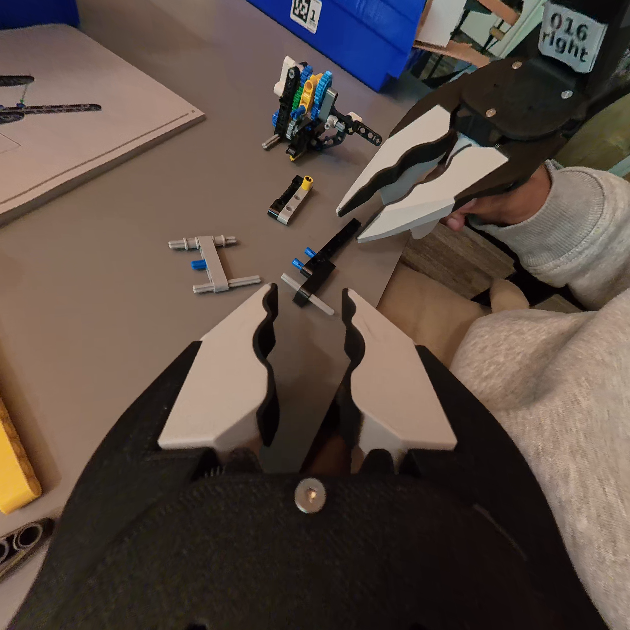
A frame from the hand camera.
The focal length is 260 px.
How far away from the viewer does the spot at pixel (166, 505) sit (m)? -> 0.049 m.
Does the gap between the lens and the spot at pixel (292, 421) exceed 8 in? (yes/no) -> No.
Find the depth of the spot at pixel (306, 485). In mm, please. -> 52 mm.
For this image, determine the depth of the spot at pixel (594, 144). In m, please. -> 3.033 m.
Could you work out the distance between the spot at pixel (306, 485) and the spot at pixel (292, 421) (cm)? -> 9.0 cm.
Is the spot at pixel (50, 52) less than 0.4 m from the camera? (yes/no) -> Yes.
